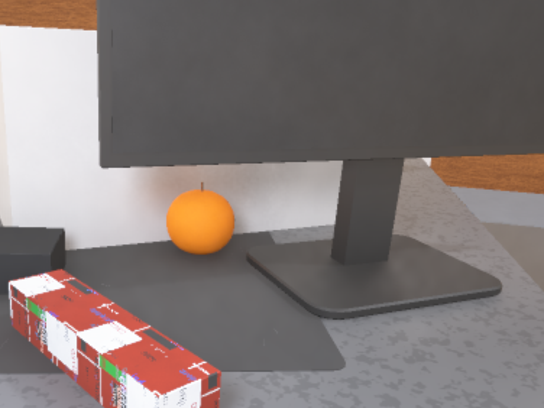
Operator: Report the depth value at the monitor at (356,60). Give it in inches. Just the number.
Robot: 21.2
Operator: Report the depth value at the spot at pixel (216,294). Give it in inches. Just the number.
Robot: 21.1
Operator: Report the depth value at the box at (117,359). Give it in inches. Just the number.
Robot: 13.3
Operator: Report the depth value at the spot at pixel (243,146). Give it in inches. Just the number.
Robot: 20.1
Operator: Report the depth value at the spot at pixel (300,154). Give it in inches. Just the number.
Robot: 21.2
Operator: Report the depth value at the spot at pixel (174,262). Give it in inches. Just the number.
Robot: 23.8
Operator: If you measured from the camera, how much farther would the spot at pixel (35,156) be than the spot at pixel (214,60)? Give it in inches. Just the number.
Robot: 3.8
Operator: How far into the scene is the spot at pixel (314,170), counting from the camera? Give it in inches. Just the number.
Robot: 29.4
